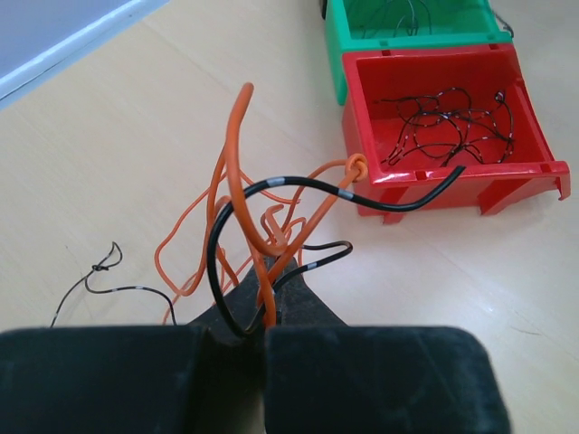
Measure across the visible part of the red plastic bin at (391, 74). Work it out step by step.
Actual size ≈ 12.7 cm
Edge pixels: (450, 48), (459, 206)
Size in pixels = √((459 − 450)² + (206 − 48)²) = 158 px
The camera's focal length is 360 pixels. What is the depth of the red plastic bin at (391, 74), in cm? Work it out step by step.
Depth = focal length × actual size ÷ size in pixels = 360 × 12.7 ÷ 158 = 28.9 cm
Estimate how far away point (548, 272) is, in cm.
29.4
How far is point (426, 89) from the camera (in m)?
0.310
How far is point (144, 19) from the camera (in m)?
0.390
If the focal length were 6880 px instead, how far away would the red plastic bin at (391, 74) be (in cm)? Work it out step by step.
Depth = focal length × actual size ÷ size in pixels = 6880 × 12.7 ÷ 158 = 553.0 cm
